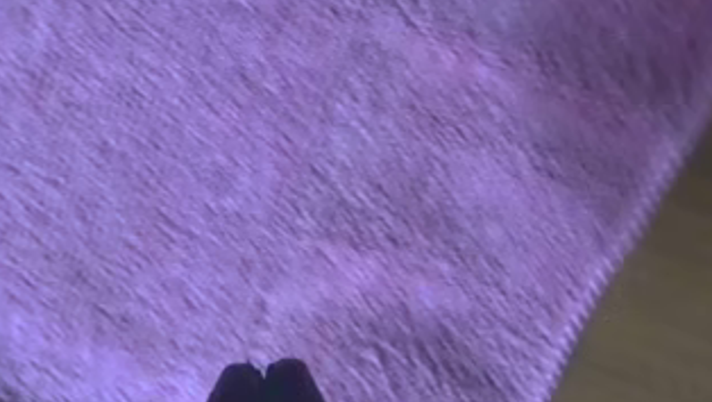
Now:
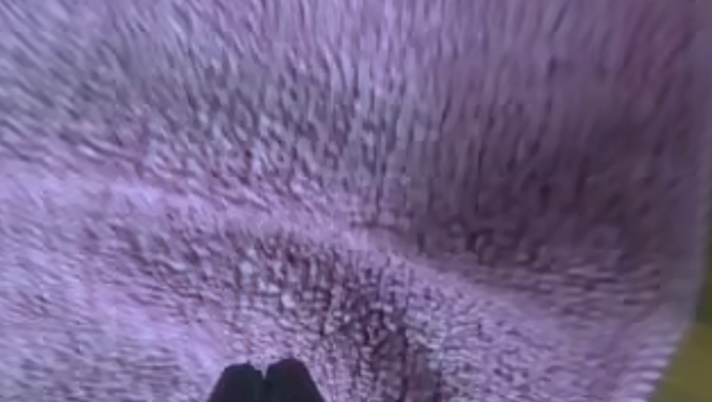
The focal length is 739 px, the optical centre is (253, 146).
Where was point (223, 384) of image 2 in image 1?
on the gripper
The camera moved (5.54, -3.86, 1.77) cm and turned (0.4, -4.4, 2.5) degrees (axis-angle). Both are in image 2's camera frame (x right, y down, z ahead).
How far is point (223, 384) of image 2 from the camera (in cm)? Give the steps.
Same point in image 1: it moves with the camera, so can't triangulate
Depth: about 8.5 cm
